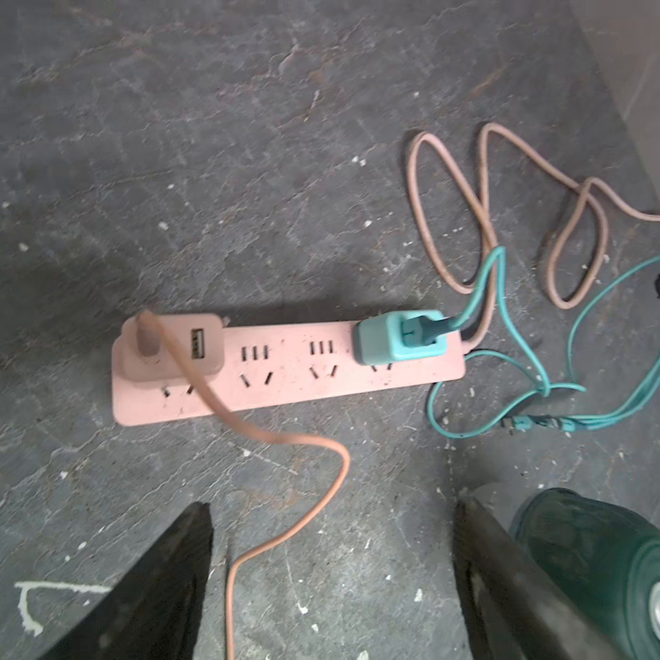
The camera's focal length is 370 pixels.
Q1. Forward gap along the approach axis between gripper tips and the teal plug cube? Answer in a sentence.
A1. Ignoring sideways offset, the teal plug cube is ahead of the fingertips along the tool axis by 11.7 centimeters.

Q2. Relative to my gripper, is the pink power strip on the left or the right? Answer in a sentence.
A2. The lateral correction needed for the pink power strip is to the left.

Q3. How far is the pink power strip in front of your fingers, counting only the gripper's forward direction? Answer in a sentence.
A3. Only counting the approach direction, the pink power strip is forward of the fingertip plane by 12.3 centimeters.

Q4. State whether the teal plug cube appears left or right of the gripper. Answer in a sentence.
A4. Relative to my fingers, the teal plug cube is on my right.

